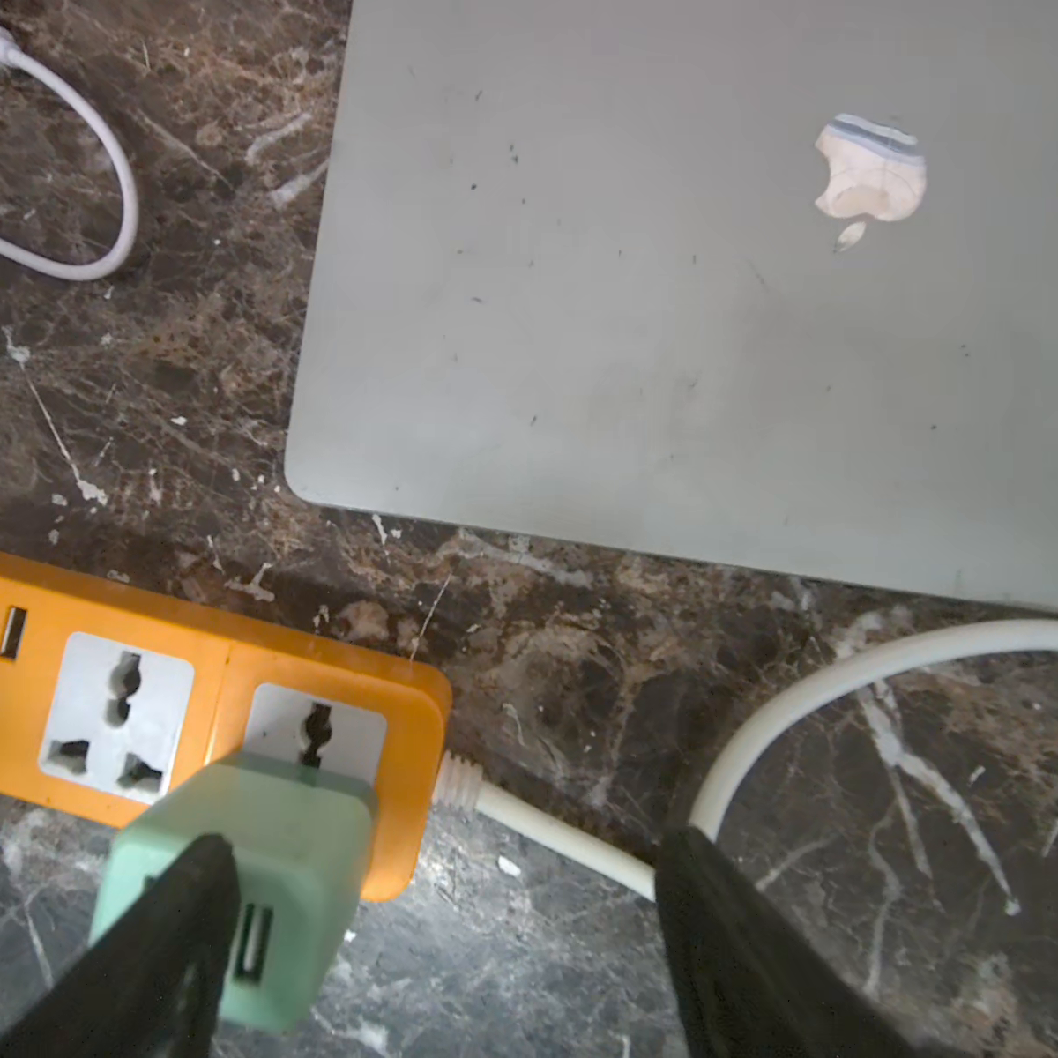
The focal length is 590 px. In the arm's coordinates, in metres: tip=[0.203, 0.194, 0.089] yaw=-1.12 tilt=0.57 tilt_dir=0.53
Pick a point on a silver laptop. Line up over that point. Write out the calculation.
Silver laptop: pixel (794, 323)
Going straight down, the gripper lands at: (462, 752)
Gap right in the image ≈ 0.090 m
Gap up in the image ≈ 0.110 m
Image right, in the arm's axes = (cos(yaw), sin(yaw)) = (cos(-1.12), sin(-1.12)) = (0.436, -0.900)
Image up, in the arm's axes = (-sin(yaw), cos(yaw)) = (0.900, 0.436)
Move = gap right * image right + gap up * image up = 0.090 * (0.436, -0.900) + 0.110 * (0.900, 0.436) = (0.138, -0.033) m
Target = tip + move = (0.203, 0.194) + (0.138, -0.033) = (0.341, 0.161) m
Distance to move = sqrt(0.138^2 + (-0.033)^2) = 0.142 m
Lined up to begin with (within 0.02 m)? 0.142 >= 0.02, so no
